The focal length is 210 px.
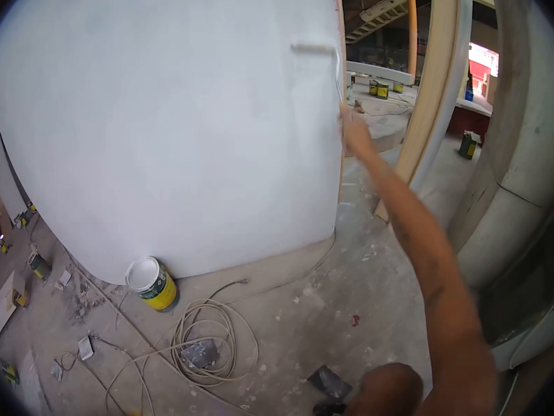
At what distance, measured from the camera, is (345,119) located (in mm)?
435

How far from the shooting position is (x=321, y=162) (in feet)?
2.218

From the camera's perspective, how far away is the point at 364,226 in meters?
0.969

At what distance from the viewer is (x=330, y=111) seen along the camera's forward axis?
548 millimetres

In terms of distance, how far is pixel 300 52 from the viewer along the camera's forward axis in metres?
0.409

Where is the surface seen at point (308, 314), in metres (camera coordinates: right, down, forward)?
(0.117, 0.397, 0.713)

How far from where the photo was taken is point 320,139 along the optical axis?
0.622m

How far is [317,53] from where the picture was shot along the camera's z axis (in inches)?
16.45

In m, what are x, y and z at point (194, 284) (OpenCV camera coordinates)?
(-0.353, 0.333, 0.830)

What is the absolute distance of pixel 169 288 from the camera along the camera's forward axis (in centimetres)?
71.3

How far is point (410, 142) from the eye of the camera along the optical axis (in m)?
0.658

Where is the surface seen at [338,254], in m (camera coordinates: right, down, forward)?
(0.266, 0.200, 0.879)
